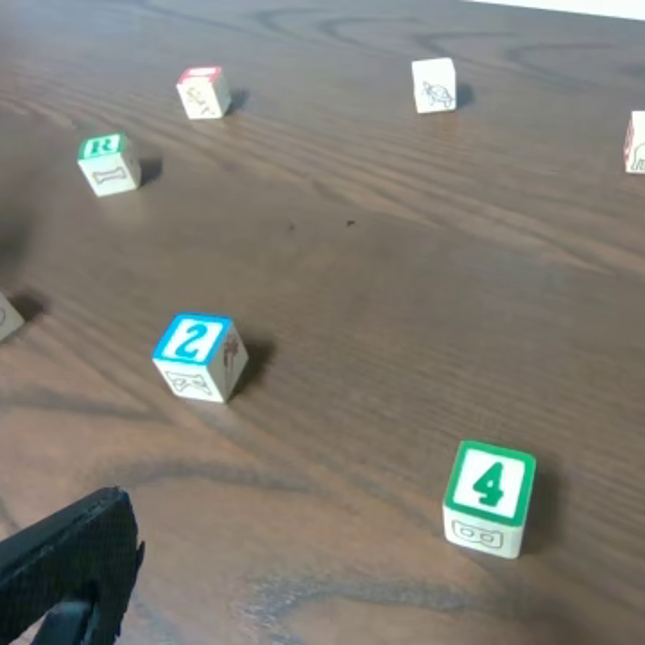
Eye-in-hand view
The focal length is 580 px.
<question>From the camera, how far is the block at column 493, row 473 (cm)?</question>
<answer>21.7</answer>
<question>Would a ruler show the block at column 493, row 473 as wider than 1 centimetre?</question>
<answer>yes</answer>
